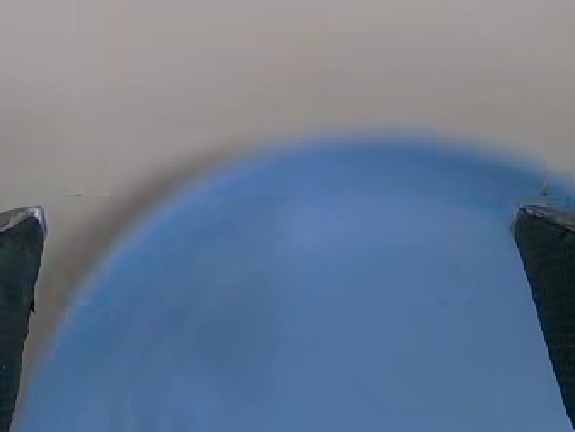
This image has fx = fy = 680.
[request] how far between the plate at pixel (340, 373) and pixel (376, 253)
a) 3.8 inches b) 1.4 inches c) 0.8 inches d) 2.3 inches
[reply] b)
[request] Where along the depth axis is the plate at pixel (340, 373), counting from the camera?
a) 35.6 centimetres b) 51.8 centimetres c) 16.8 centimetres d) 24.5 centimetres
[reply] c)
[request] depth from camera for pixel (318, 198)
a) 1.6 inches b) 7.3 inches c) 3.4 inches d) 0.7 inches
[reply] b)
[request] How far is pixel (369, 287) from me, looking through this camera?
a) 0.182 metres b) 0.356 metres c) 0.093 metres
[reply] a)
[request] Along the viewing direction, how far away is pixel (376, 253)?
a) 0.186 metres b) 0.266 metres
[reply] a)
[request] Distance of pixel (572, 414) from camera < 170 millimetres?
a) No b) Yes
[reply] b)
